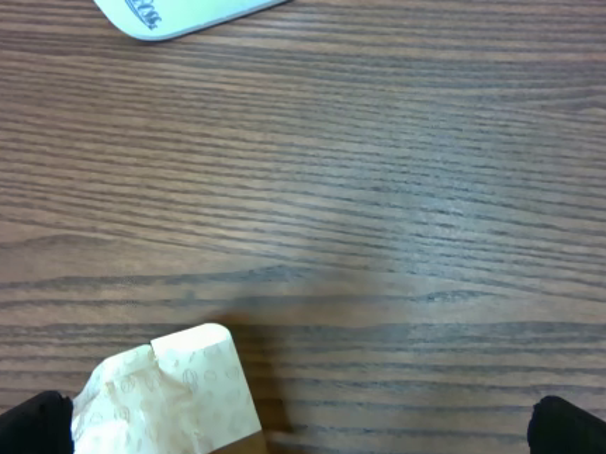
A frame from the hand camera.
Tell me how much farther the gripper must advance to line up with the white barcode scanner. Answer: 141 mm
Does the white barcode scanner lie left or right of the jaws? Answer: Left
Operator here: in the gripper camera, should I jog up or down to aim at the white barcode scanner? Answer: Up
